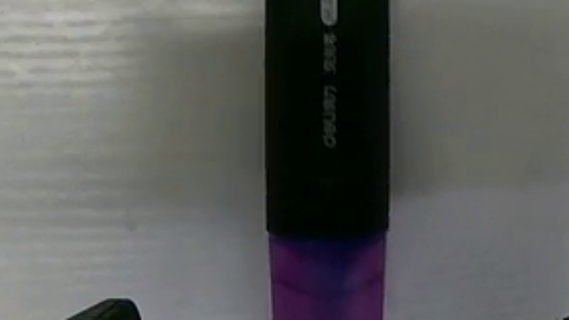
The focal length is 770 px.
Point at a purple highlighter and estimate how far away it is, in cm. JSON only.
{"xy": [326, 26], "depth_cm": 15.7}
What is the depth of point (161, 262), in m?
0.185
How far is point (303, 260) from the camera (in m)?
0.171
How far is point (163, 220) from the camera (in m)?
0.182
